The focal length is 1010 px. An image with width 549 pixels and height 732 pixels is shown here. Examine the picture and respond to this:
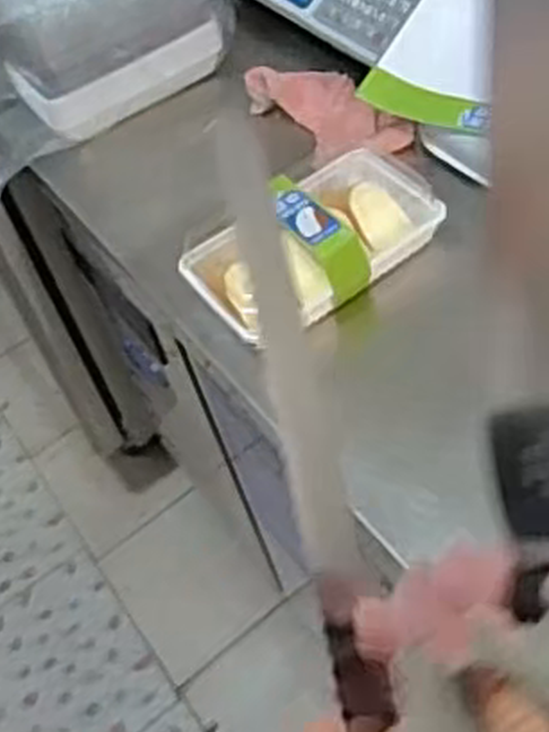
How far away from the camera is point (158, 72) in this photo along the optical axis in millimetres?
1026

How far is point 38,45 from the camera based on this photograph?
937mm

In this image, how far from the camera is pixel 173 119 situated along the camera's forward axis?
108.5cm

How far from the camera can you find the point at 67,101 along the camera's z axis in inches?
39.34

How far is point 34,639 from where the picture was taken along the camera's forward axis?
5.247ft

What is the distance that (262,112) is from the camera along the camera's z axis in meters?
1.013

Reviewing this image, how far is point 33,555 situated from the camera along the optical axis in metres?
1.695

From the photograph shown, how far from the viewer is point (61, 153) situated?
1043 mm

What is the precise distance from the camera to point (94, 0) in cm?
93.5
